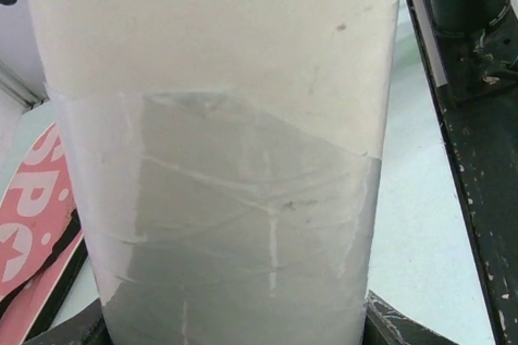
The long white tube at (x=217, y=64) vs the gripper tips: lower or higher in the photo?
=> higher
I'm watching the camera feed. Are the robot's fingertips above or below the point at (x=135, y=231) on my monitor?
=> below
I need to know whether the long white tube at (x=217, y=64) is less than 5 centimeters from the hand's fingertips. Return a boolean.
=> false
